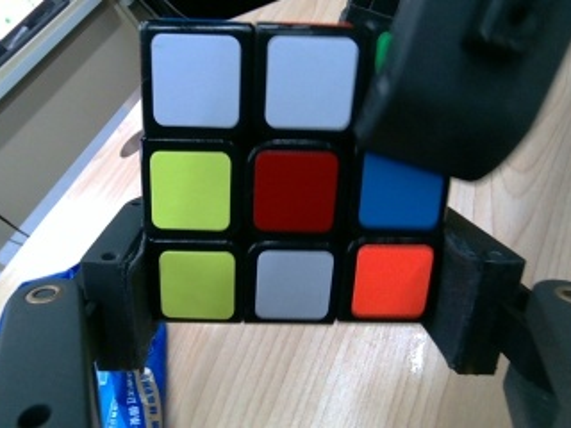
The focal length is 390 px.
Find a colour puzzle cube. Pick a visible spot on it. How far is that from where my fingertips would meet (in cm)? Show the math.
Where the fingertips would meet: pixel (273, 239), depth: about 11.4 cm
Colour puzzle cube: pixel (295, 222), depth: about 7.9 cm
Forward = object depth - fingertip depth = 7.9 - 11.4 = -3.5 cm
Right of the fingertips: about 0.2 cm
Down from the fingertips: about -0.6 cm
Distance = sqrt(forward^2 + right^2 + down^2) = sqrt((-3.5)^2 + 0.2^2 + (-0.6)^2) = 3.6 cm
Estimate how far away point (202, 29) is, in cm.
6.9
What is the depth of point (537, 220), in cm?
16.3
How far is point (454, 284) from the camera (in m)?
0.076
